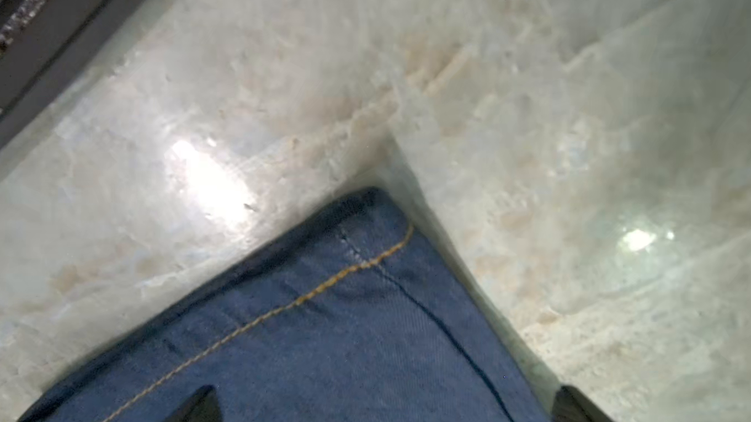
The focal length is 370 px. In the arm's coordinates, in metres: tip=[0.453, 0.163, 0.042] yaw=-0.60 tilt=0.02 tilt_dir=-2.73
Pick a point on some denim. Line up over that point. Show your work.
Denim: pixel (380, 407)
Where the gripper would land: (388, 314)
Offset right in the picture ≈ -0.003 m
Offset up in the picture ≈ -0.046 m
Picture right, in the arm's axes = (cos(yaw), sin(yaw)) = (cos(-0.60), sin(-0.60)) = (0.825, -0.565)
Picture up, in the arm's axes = (-sin(yaw), cos(yaw)) = (0.565, 0.825)
Move = offset right × picture right + offset up × picture up = -0.003 × (0.825, -0.565) + (-0.046) × (0.565, 0.825) = (-0.028, -0.036) m
Target = tip + move = (0.453, 0.163) + (-0.028, -0.036) = (0.425, 0.127) m
Distance to move = √((-0.028)² + (-0.036)²) = 0.046 m
Lined up before the move (within 0.02 m)? 0.046 ≥ 0.02, so no
